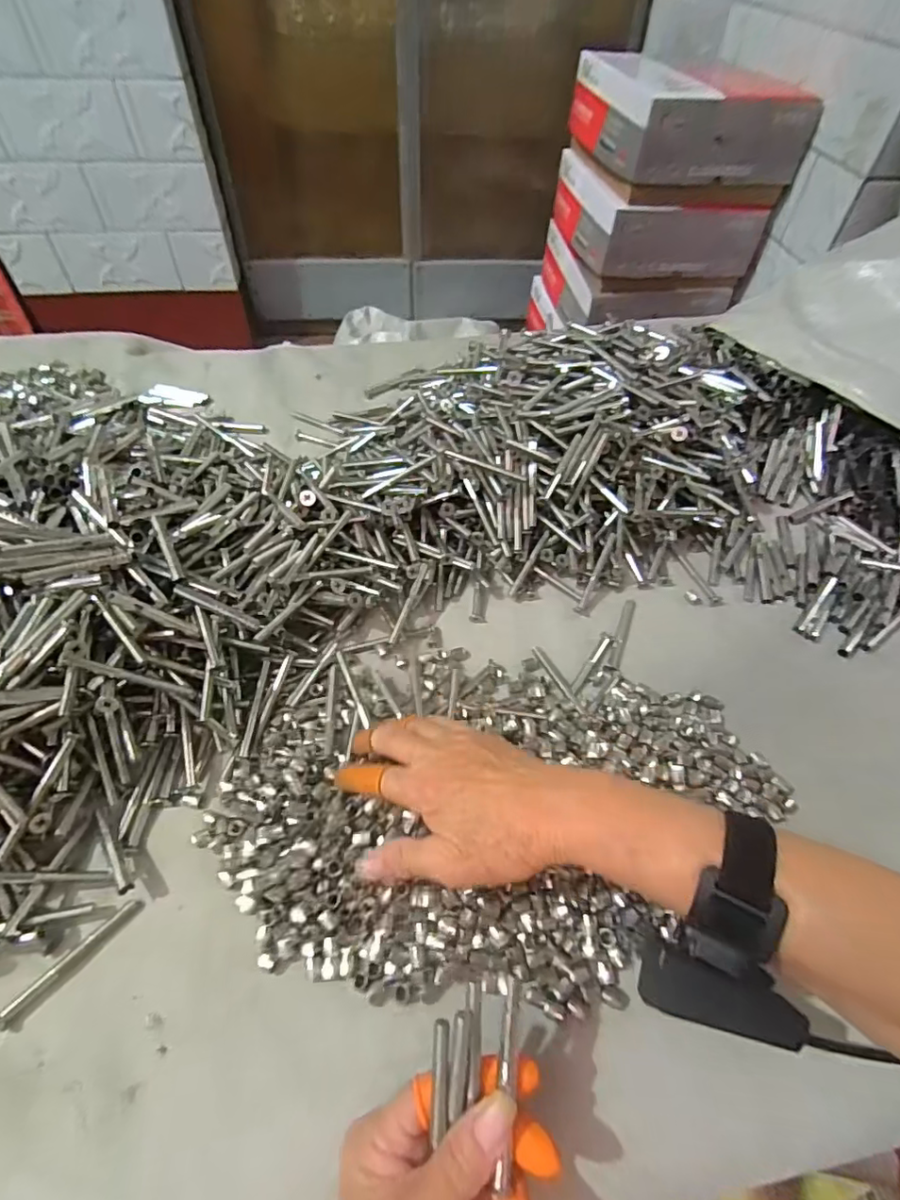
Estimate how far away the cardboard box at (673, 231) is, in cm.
112.4
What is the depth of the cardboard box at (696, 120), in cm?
101.5
